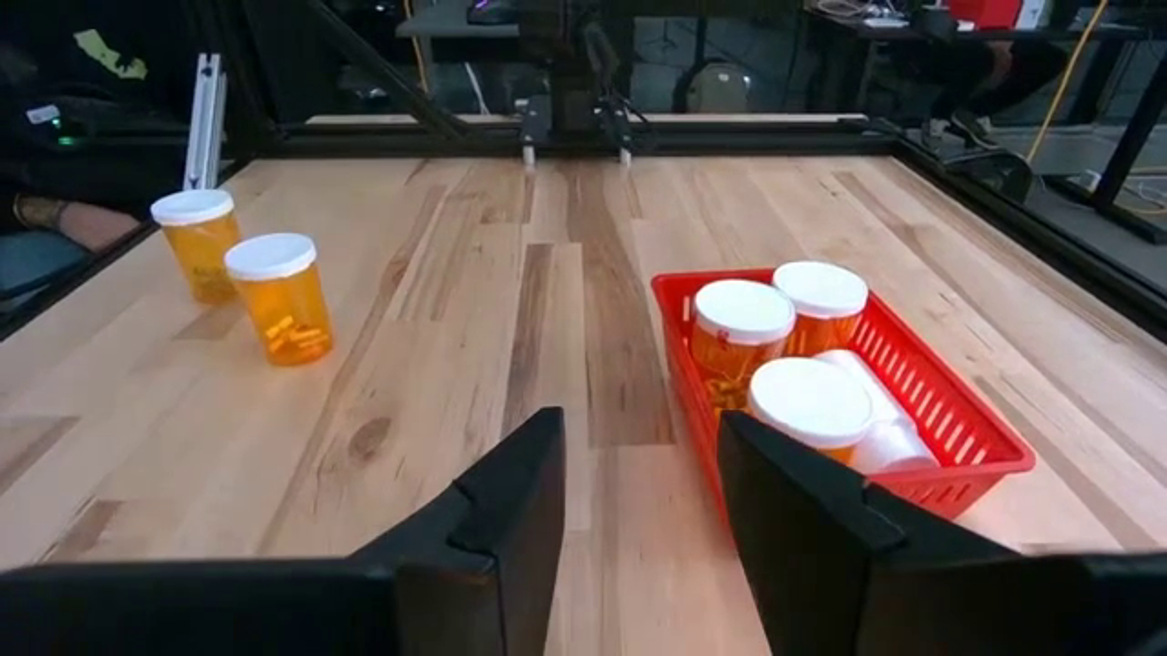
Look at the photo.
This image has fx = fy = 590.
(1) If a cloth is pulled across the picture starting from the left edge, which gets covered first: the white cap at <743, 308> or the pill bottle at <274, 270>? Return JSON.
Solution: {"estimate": "the pill bottle"}
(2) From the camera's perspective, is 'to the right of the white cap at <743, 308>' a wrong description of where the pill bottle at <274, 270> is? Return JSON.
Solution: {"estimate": "yes"}
